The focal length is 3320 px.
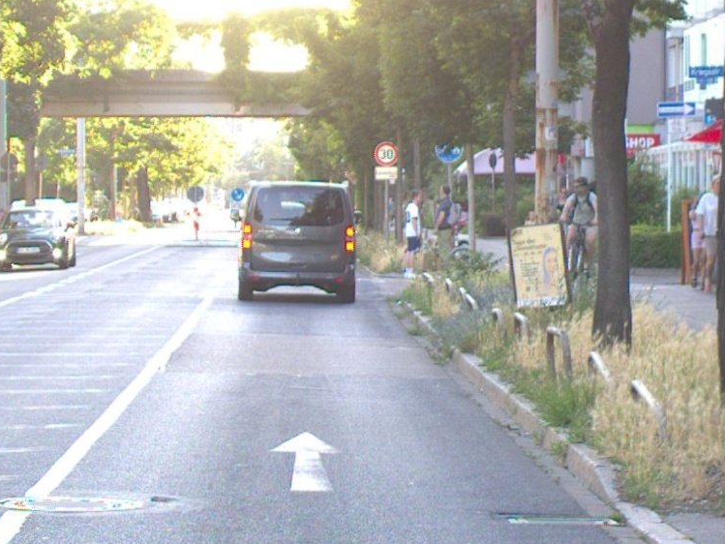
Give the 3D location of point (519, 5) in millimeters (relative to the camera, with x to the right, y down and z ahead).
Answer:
(1949, -3294, 41328)

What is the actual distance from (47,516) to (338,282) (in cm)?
3509

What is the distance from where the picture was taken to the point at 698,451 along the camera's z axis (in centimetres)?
1837

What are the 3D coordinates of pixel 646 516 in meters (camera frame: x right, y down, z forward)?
(1.48, 1.26, 17.31)

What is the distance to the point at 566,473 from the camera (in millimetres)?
19957

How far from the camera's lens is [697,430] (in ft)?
61.7

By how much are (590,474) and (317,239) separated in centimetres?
3135

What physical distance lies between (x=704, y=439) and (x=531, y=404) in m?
8.09

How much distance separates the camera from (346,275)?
169 ft

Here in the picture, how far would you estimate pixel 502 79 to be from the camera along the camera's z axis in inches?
1676

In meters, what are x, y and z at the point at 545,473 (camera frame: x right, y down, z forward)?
(1.10, 1.21, 20.00)

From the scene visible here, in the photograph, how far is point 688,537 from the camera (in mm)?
15814

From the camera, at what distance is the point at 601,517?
56.2 ft

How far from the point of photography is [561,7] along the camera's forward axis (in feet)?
131

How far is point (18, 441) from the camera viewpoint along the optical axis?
842 inches
